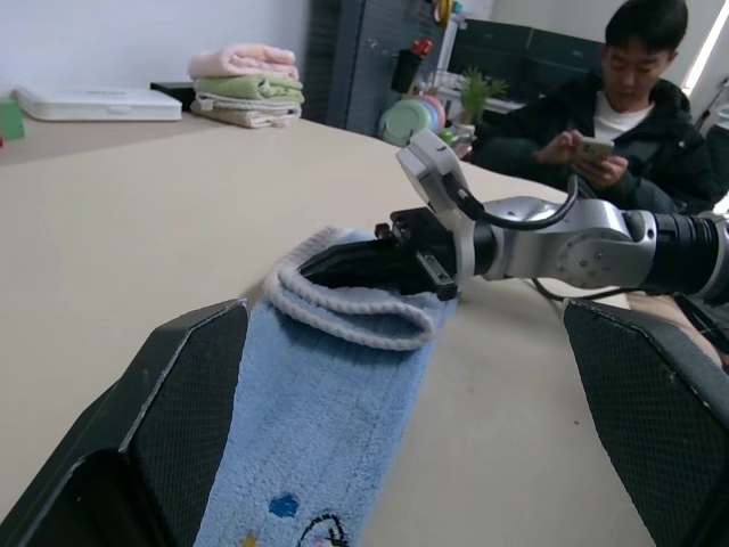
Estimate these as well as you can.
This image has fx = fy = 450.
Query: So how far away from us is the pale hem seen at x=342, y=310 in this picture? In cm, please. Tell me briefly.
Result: 26.3 cm or so.
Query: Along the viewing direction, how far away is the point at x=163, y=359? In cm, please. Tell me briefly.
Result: Depth: 6.8 cm.
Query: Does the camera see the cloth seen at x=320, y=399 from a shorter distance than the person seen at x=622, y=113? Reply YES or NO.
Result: YES
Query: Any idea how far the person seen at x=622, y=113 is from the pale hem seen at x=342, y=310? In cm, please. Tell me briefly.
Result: 132.5 cm
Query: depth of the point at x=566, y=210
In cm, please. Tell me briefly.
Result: The depth is 29.3 cm.
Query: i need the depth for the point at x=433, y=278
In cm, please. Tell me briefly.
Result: That's 27.8 cm.
